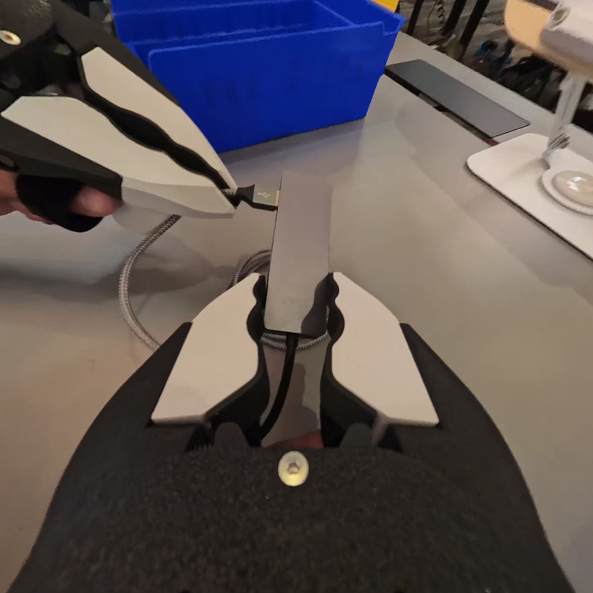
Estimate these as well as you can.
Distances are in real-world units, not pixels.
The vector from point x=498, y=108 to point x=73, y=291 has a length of 0.63 metres.
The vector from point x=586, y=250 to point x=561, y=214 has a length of 0.05 metres.
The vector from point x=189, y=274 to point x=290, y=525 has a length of 0.21 metres.
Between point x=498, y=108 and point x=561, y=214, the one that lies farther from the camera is point x=498, y=108.
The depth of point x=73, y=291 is 0.21 metres.
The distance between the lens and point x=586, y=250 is 0.26 metres.
